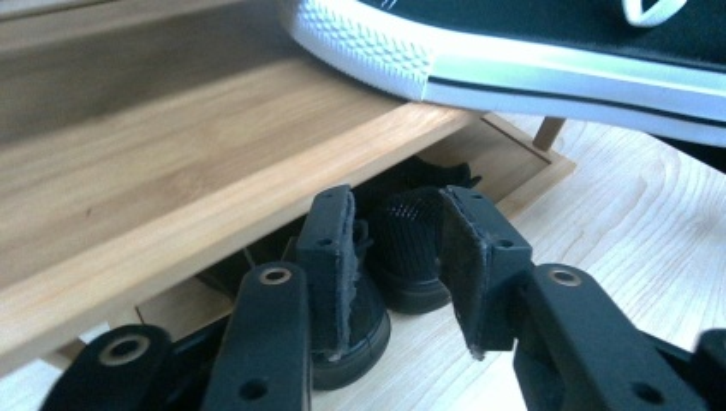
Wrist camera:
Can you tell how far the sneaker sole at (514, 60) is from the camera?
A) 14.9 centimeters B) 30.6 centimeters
A)
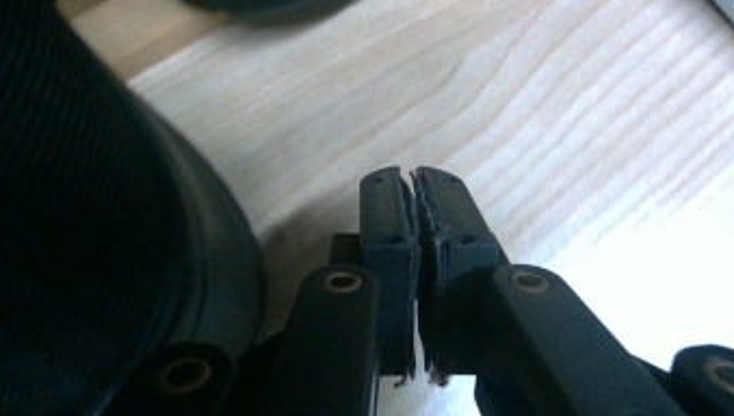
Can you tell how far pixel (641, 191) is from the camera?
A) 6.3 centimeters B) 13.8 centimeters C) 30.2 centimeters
B)
